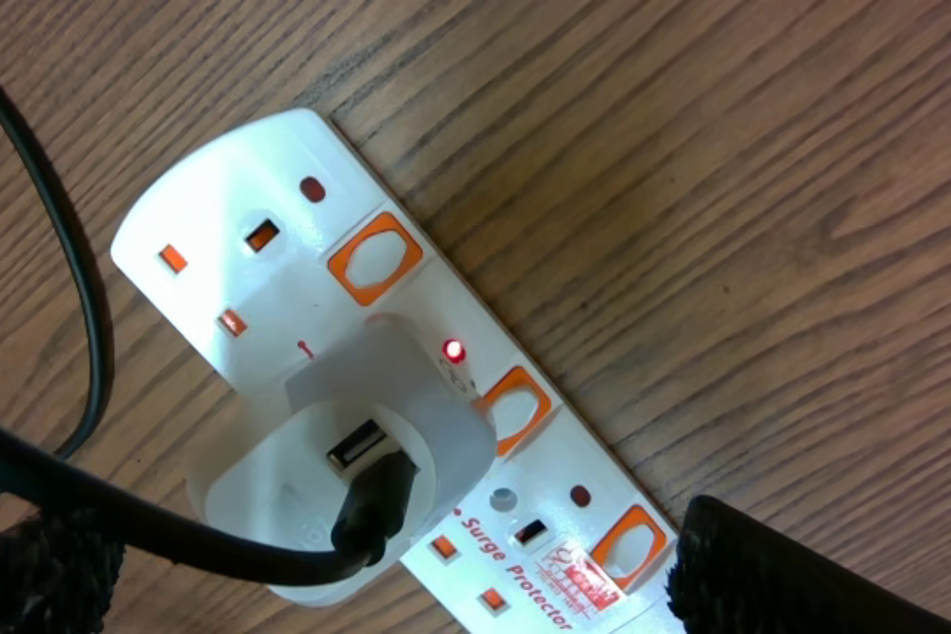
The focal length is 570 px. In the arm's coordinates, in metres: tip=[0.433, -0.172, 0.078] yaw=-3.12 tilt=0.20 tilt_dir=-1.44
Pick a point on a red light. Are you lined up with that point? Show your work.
Red light: at (458, 354)
Where the gripper would land: (405, 486)
Error right in the image ≈ 0.012 m
Error up in the image ≈ 0.012 m
Image right, in the arm's axes = (cos(yaw), sin(yaw)) = (cos(-3.12), sin(-3.12)) = (-1.000, -0.022)
Image up, in the arm's axes = (-sin(yaw), cos(yaw)) = (0.022, -1.000)
Move = error right × image right + error up × image up = 0.012 × (-1.000, -0.022) + 0.012 × (0.022, -1.000) = (-0.012, -0.012) m
Target = tip + move = (0.433, -0.172) + (-0.012, -0.012) = (0.421, -0.184) m
Distance to move = √((-0.012)² + (-0.012)²) = 0.017 m
Lined up (within 0.02 m)? 0.017 < 0.02, so yes
